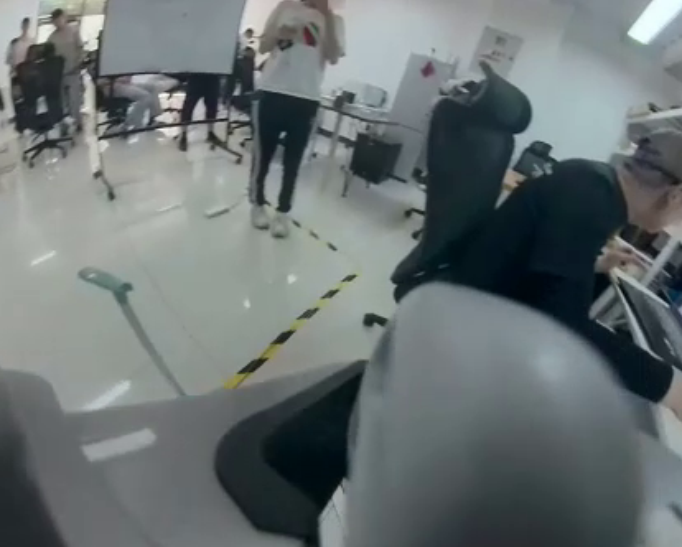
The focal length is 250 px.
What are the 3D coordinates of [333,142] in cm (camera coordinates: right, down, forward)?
(-12.9, -156.7, 276.7)

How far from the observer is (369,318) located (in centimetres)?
119.5

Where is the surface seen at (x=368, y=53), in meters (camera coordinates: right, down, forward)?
(0.264, -3.106, 2.740)

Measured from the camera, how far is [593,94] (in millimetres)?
1409

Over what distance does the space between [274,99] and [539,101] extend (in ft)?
9.176

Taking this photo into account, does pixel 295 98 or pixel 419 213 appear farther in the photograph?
pixel 419 213

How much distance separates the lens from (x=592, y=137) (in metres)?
1.627

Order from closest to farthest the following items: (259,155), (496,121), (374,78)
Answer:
(496,121) < (259,155) < (374,78)

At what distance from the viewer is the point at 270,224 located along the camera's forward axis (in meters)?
1.664

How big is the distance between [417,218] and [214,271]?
177.1cm

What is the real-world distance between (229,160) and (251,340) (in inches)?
83.04

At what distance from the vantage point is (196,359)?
93.7cm

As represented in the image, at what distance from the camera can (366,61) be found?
281.2 cm

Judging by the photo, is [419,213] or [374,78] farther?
[374,78]

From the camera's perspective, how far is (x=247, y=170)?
227.6 cm

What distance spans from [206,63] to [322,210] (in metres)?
1.674

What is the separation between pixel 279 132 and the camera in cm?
127.4

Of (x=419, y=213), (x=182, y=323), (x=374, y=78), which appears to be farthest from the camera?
(x=374, y=78)

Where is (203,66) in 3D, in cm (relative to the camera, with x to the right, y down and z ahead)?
(-126.2, -169.6, 162.8)

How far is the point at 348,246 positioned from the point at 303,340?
78.5cm

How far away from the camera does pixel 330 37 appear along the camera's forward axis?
3.147 ft

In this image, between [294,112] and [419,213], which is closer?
[294,112]

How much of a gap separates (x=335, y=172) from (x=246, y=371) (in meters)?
2.350
